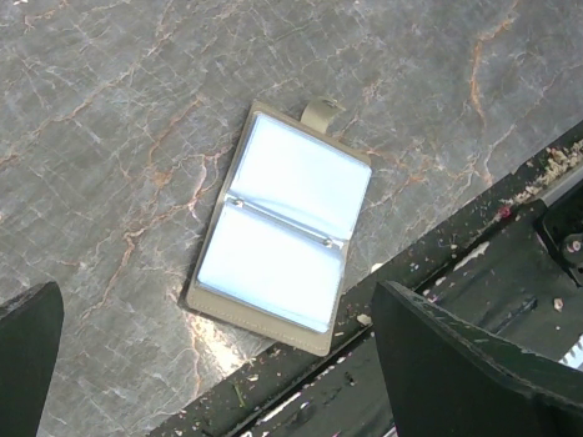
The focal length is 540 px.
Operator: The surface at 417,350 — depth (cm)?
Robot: 12.0 cm.
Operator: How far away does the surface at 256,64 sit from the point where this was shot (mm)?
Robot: 411 mm.
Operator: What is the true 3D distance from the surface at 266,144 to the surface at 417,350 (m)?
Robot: 0.273 m.
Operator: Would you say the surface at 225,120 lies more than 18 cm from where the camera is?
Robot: Yes.
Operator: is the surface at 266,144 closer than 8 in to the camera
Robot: No.
